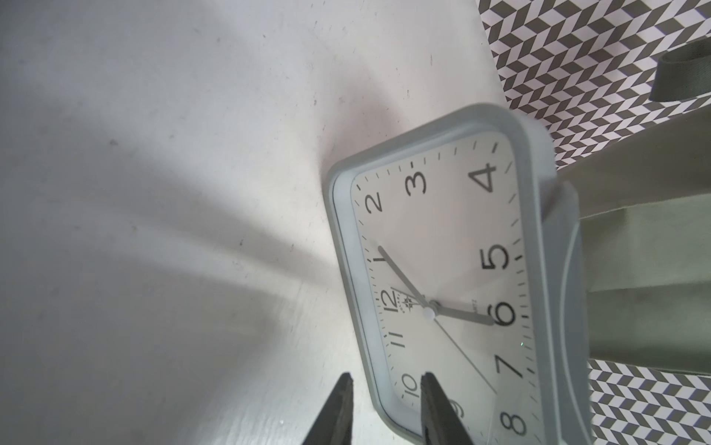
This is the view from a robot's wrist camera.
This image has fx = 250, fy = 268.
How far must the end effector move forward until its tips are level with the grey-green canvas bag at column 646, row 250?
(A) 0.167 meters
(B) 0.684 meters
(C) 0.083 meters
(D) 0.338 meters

(A) 0.167 meters

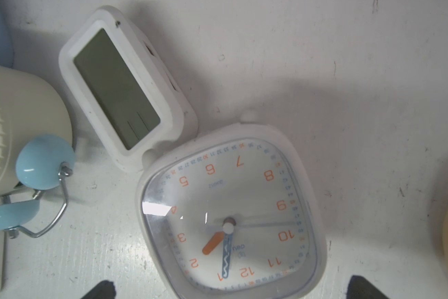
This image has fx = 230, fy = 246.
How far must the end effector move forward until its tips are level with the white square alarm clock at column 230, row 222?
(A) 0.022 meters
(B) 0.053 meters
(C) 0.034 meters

(C) 0.034 meters

